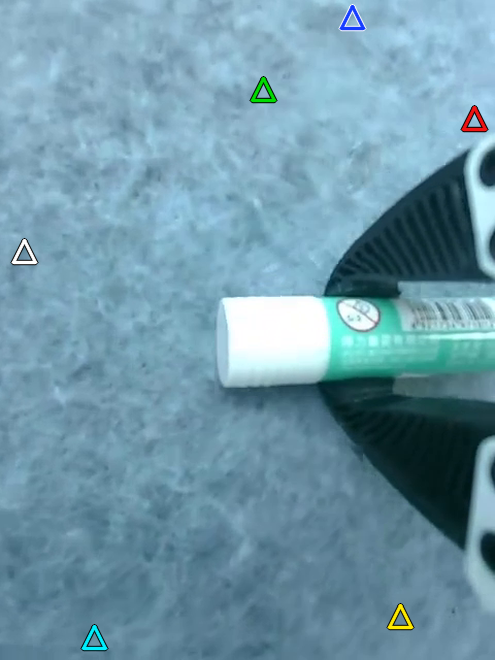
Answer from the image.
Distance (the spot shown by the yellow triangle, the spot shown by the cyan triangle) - 8 cm
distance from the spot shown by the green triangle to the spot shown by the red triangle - 6 cm
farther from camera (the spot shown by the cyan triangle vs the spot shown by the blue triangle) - The spot shown by the blue triangle
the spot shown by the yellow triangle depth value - 12 cm
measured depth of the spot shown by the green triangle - 11 cm
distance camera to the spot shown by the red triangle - 13 cm
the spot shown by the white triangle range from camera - 10 cm
